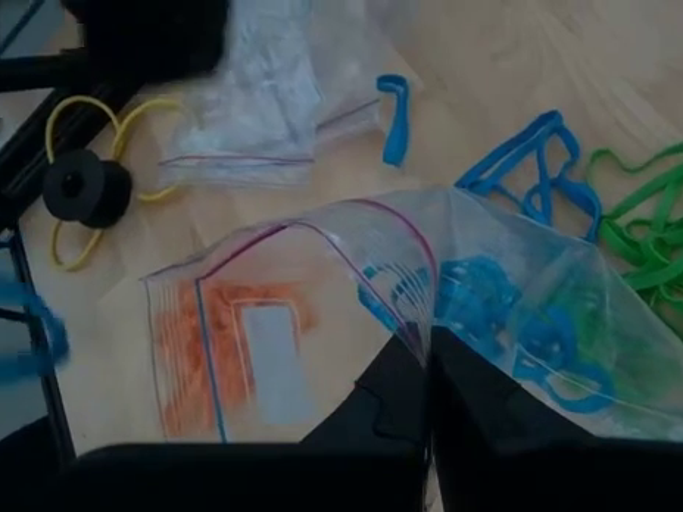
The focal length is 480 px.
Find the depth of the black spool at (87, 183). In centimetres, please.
42.1 cm.
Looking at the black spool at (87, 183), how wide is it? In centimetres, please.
7.6 cm.
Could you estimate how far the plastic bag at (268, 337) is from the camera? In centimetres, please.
34.9 cm.
